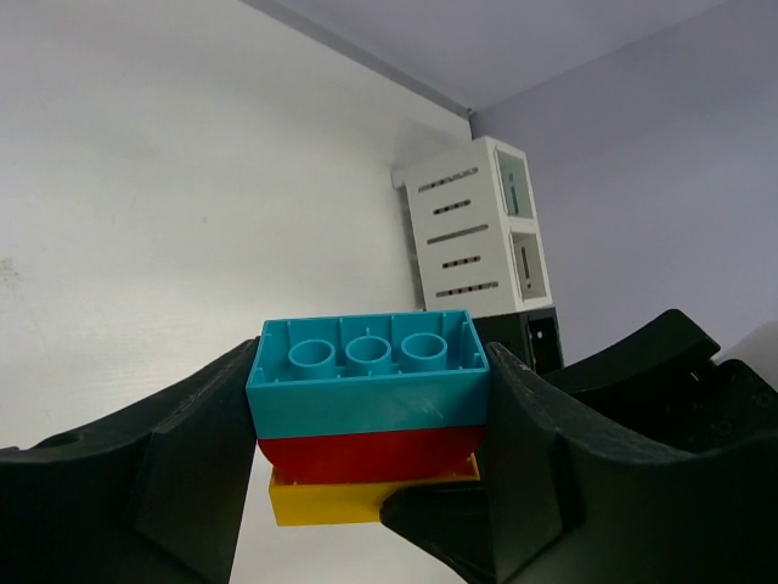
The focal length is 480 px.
Q: If a gripper is opened to exactly fit the white slatted container at [471, 200] and then used on the cyan lego at [406, 370], would the opening be too narrow or too wide?
A: too wide
B: too narrow
A: A
Q: If the white slatted container at [471, 200] and the cyan lego at [406, 370] were each laid flat in a case, which would need the longer case, the cyan lego at [406, 370] or the white slatted container at [471, 200]?
A: the cyan lego
B: the white slatted container
A: B
